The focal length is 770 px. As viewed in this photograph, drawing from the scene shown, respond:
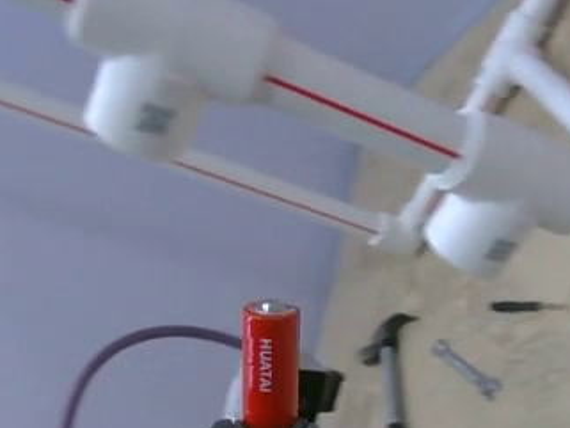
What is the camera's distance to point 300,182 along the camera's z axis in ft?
3.315

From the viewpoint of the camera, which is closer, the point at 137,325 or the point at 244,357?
the point at 244,357

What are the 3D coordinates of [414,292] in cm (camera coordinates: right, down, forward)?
(12.1, 7.4, 71.9)

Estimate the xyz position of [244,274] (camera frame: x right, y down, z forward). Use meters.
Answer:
(-0.050, 0.075, 0.941)

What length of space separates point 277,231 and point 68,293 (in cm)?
27.0

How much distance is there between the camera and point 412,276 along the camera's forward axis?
738 millimetres

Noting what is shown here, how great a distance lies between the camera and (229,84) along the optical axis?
26.3cm

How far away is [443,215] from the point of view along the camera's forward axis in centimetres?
31.9

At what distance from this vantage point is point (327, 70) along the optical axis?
27.5 centimetres

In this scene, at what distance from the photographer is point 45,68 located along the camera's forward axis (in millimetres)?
922

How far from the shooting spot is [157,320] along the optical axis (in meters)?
0.883

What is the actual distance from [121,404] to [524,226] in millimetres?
634

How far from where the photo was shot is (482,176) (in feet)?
0.959

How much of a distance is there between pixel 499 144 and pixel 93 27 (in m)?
0.149

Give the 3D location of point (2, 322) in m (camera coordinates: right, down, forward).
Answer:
(-0.305, 0.117, 0.822)

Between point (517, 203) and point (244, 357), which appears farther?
point (517, 203)

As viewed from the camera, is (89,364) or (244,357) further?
(89,364)

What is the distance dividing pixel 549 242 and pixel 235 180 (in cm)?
27.1

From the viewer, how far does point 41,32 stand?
3.057 feet

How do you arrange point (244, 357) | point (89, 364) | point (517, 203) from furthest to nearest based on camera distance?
point (89, 364), point (517, 203), point (244, 357)

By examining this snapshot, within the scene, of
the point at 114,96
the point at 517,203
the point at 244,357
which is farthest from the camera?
the point at 517,203

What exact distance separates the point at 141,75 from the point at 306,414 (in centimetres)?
20.7
